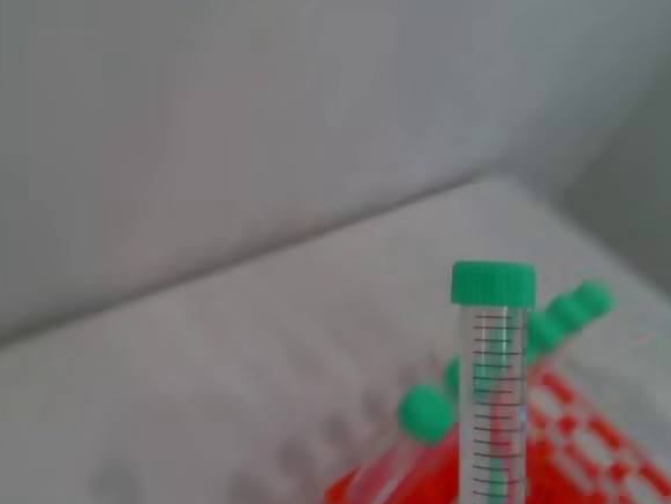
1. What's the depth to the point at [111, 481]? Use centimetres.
32.0
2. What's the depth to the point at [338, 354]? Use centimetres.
45.2
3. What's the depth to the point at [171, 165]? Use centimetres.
40.8
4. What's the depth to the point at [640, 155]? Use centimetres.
100.1
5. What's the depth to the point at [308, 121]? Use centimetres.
47.6
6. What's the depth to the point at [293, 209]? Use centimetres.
54.0
